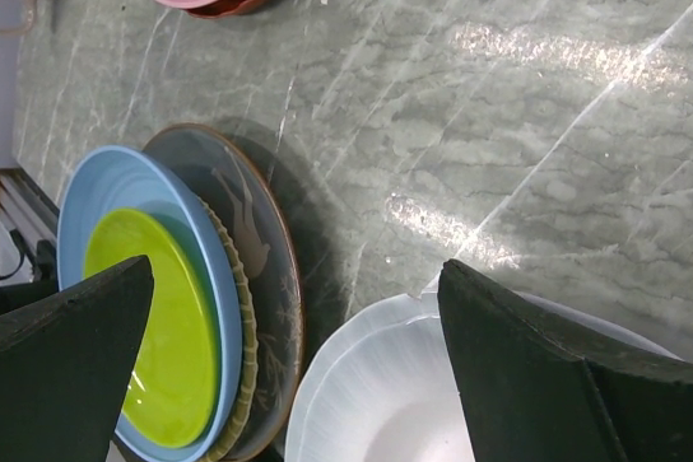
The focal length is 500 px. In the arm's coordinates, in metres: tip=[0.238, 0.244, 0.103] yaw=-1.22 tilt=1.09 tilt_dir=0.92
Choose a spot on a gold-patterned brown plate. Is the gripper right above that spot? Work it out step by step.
Gold-patterned brown plate: pixel (192, 150)
Where the gripper would land: (455, 248)
Gap right in the image ≈ -0.171 m
Gap up in the image ≈ 0.051 m
Image right, in the arm's axes = (cos(yaw), sin(yaw)) = (cos(-1.22), sin(-1.22)) = (0.344, -0.939)
Image up, in the arm's axes = (-sin(yaw), cos(yaw)) = (0.939, 0.344)
Move = gap right * image right + gap up * image up = -0.171 * (0.344, -0.939) + 0.051 * (0.939, 0.344) = (-0.011, 0.178) m
New position = tip + move = (0.238, 0.244) + (-0.011, 0.178) = (0.227, 0.422) m
Length of the move = sqrt((-0.011)^2 + 0.178^2) = 0.178 m
Lined up (within 0.02 m)? 0.178 >= 0.02, so no
